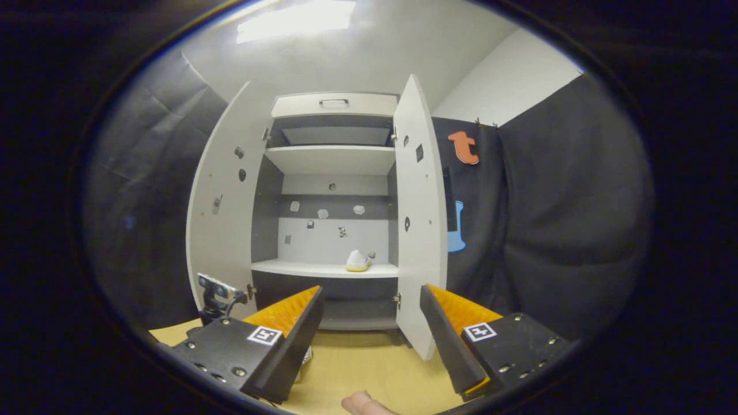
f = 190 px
<question>Judging by depth only, is point (413,139) nearer to the viewer than the shelved shoe at (357,261)? Return a boolean.</question>
<answer>True</answer>
<question>Judging by depth only, is point (420,211) nearer to the viewer than point (328,318)? Return a boolean.</question>
<answer>True</answer>
<question>Judging by depth only, is point (466,94) nearer to the viewer than point (318,294)? Return a boolean.</question>
<answer>False</answer>
<question>Judging by depth only, is point (278,217) nearer to the viewer than point (487,272)? Return a boolean.</question>
<answer>True</answer>
<question>Estimate, in the real 3D scene, the distance from point (466,94) to the shelved shoe at (357,261). Use mm.</question>
<answer>I'd say 2093 mm.</answer>
